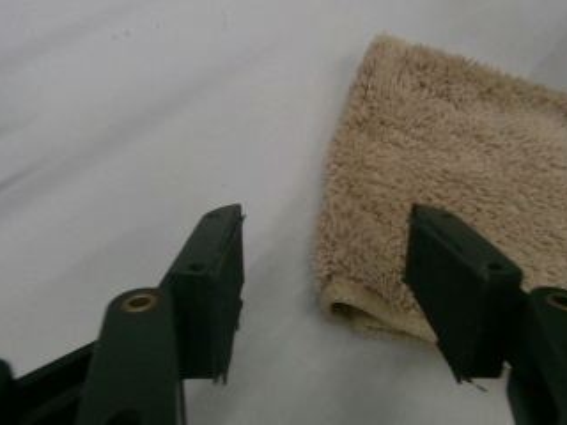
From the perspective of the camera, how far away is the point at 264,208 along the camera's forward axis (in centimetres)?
14.9

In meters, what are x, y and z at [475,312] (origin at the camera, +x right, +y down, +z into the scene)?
(0.035, 0.018, 0.070)

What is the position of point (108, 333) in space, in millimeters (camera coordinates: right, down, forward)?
(-28, 19, 61)

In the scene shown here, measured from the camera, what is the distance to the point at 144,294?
0.071 metres

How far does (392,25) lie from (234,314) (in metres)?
0.183

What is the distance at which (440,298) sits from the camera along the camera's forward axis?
0.082 m

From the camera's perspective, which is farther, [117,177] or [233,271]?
[117,177]

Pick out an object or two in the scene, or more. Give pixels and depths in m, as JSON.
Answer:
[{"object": "towel", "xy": [484, 177], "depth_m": 0.146}]

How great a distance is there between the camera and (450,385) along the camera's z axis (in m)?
0.128

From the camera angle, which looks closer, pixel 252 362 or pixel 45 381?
pixel 45 381

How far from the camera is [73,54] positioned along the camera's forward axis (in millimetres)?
170

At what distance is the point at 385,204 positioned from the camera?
13.0 cm

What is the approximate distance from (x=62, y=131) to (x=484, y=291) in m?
0.156

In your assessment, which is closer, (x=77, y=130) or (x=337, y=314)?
(x=337, y=314)

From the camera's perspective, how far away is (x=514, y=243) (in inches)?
5.12

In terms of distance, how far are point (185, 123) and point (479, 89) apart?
13.0 cm

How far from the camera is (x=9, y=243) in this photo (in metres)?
0.131

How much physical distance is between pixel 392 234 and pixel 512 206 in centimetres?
5.3
